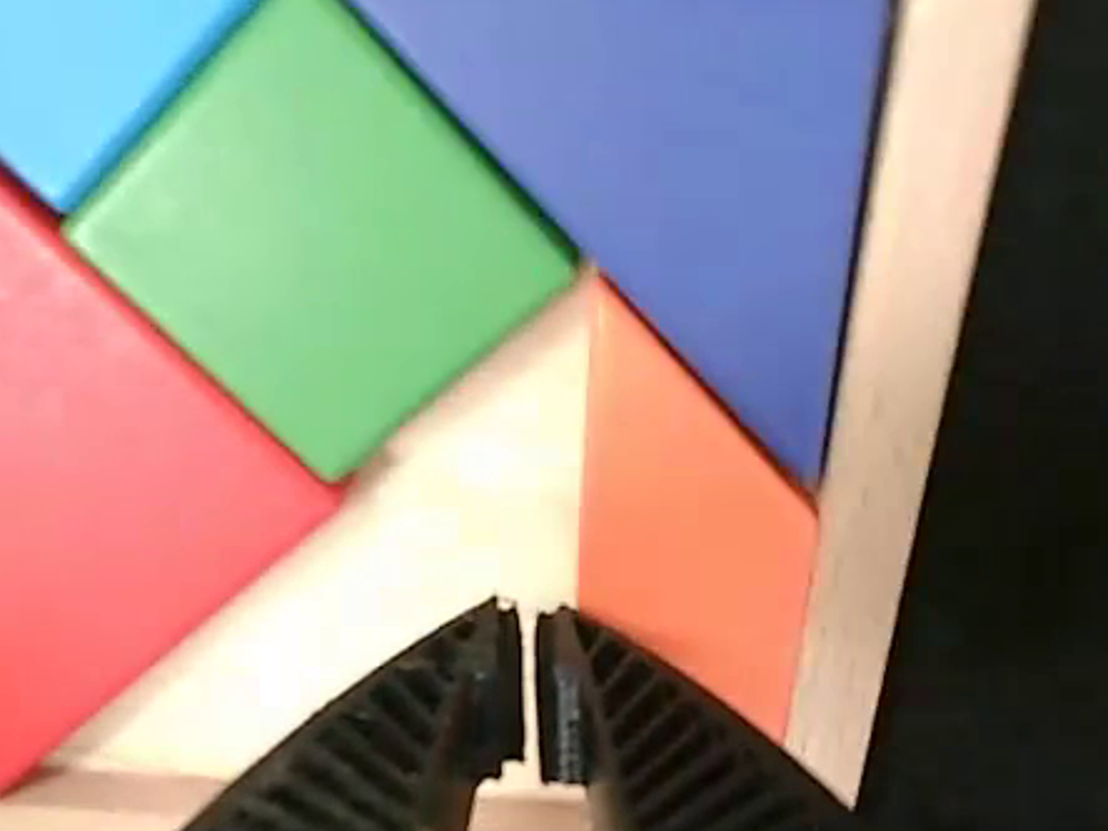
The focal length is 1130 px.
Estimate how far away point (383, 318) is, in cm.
11.4
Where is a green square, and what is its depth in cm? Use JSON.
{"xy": [310, 230], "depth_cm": 11.1}
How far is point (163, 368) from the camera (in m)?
0.119
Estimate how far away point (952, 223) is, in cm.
10.9
